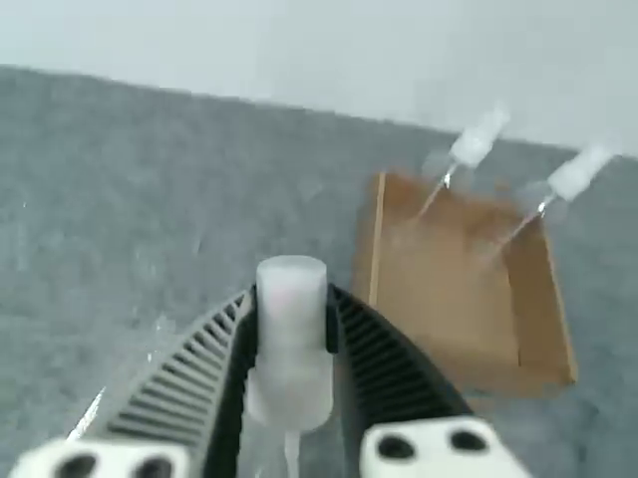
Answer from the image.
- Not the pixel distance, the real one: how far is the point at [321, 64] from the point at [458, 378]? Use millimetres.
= 395
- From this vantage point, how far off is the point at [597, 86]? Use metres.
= 0.583
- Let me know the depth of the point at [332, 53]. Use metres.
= 0.544
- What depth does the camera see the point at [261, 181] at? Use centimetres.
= 48.6
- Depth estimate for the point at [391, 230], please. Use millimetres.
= 489
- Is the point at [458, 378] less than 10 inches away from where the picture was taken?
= no
